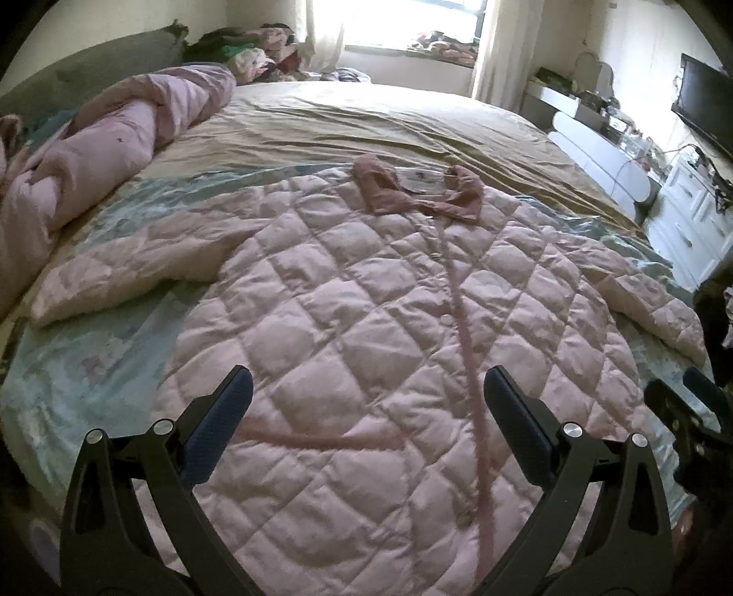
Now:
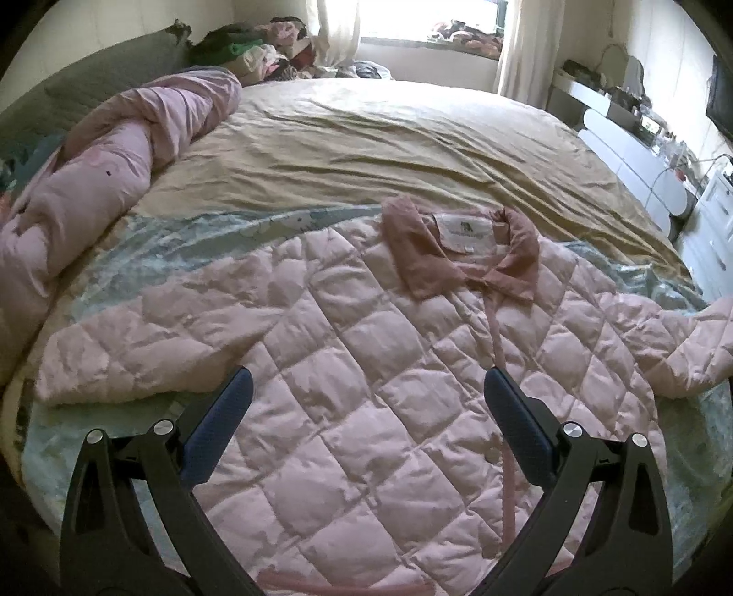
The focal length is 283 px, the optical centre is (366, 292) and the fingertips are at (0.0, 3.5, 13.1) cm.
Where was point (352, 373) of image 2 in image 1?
[324, 258]
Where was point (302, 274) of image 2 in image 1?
[288, 198]
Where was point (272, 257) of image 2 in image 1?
[264, 191]
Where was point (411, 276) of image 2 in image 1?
[374, 200]
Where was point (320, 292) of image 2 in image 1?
[302, 209]
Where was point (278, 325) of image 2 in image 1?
[268, 227]
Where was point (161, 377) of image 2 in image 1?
[164, 264]
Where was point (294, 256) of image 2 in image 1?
[281, 189]
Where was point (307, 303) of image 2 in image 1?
[291, 215]
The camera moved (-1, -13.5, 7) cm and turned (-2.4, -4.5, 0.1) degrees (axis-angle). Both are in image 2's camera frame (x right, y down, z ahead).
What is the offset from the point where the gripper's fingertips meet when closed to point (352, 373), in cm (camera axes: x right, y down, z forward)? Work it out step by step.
In image 1: (324, 258)
Lens distortion: small
Corrected for the turn = (324, 258) rotated by (2.4, 4.5, -0.1) degrees = (346, 246)
Disparity in y = 246 - 373 = -127 px
Pixels from centre = 246 - 292 = -46 px
Depth = (focal length · move down - pixels from centre · move ahead) / disparity = (283 · (-13.5) - (-46) · 7) / (-127) = (-3820.5 - (-322)) / (-127) = -3498.5 / (-127) = 27.5 cm
Right of the camera ≈ -1.4 cm
Down from the camera ≈ 8.2 cm
From the fingertips = (right, down, depth) - fingertips = (-1.4, 8.2, 27.5) - (0.0, 3.5, 13.1) = (-1.4, 4.7, 14.4) cm
Between the fingers? no
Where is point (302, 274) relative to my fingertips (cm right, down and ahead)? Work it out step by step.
In image 1: (288, 198)
Lens distortion: too large to triangulate
Depth by eye ≈ 33.0 cm
Right of the camera = (x - centre x) · depth / focal length = (302 - 366) · 33.0 / 283 = -7.5 cm
Down from the camera = (y - centre y) · depth / focal length = (274 - 292) · 33.0 / 283 = -2.1 cm
From the fingertips = (right, down, depth) - fingertips = (-7.5, -2.1, 33.0) - (0.0, 3.5, 13.1) = (-7.5, -5.6, 19.9) cm
Between the fingers? no
